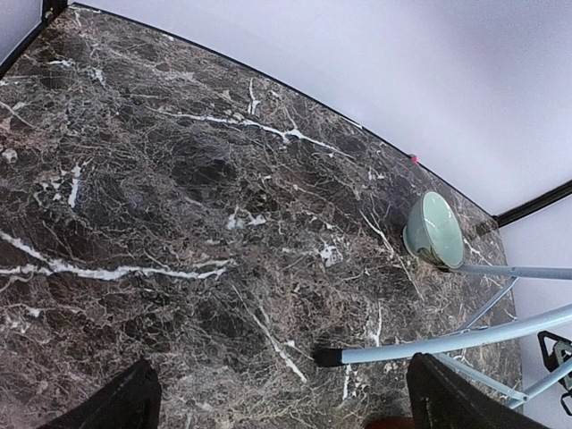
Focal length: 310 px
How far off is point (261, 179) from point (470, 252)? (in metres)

0.506 metres.

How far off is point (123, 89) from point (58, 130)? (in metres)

0.086 metres.

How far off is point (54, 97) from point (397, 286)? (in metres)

0.461 metres.

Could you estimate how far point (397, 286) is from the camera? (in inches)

15.2 inches.

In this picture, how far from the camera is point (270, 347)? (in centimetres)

25.9 centimetres.

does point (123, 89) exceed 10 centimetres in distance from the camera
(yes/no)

Yes.

